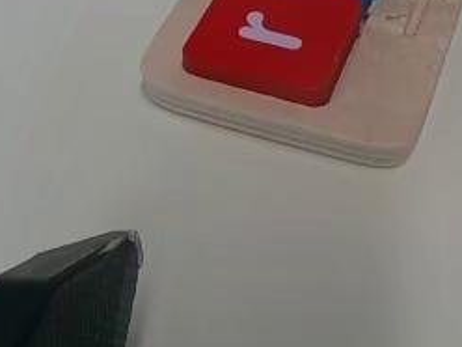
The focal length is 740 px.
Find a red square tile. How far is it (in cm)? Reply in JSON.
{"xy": [276, 34], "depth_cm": 15.5}
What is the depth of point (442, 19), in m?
0.17
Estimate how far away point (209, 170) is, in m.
0.15
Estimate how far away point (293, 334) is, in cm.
13.3
